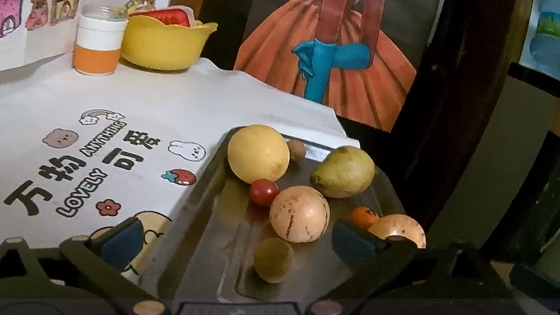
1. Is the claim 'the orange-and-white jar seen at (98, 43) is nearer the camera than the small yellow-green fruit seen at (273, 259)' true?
no
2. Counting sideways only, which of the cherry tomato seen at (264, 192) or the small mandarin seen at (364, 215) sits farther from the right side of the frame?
the cherry tomato
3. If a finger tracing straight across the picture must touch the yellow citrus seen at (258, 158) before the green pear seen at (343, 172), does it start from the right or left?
left
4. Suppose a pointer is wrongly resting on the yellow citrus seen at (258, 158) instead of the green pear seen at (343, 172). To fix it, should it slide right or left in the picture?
right
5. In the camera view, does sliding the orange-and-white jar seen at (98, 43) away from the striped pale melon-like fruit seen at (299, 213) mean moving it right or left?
left
